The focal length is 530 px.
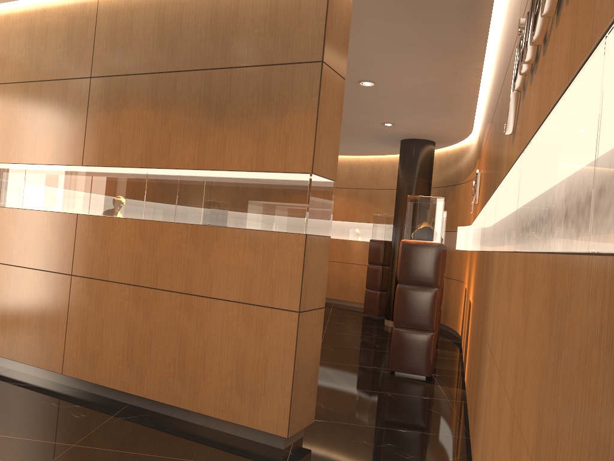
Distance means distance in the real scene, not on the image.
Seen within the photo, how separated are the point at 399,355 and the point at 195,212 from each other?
10.1 feet

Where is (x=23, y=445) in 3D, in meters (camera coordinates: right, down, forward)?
(-1.74, 1.32, 3.27)

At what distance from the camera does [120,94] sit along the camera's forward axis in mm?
4304

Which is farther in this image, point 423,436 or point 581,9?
point 423,436

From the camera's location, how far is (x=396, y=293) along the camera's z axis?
5.92 metres

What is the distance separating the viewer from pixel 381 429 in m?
4.12

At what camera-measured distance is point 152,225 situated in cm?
409

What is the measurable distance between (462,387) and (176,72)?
4.20 m

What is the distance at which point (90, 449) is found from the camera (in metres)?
3.29

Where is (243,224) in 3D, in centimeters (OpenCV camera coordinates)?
(-44, -4, 373)

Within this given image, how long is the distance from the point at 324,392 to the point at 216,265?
74.9 inches

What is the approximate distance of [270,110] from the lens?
12.1 ft

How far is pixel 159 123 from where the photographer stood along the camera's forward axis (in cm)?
411

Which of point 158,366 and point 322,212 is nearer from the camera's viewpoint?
point 322,212

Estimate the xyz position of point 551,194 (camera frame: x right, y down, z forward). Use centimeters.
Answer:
(64, -9, 139)

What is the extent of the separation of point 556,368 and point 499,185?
2.30 metres

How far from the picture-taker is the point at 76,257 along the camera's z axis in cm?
443

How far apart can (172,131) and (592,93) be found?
135 inches

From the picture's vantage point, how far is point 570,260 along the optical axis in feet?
3.54

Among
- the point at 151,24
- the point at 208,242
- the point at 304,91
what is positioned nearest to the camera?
the point at 304,91

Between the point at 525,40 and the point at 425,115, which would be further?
the point at 425,115

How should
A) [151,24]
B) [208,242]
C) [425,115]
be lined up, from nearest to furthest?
1. [208,242]
2. [151,24]
3. [425,115]

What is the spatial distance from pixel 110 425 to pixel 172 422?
43cm
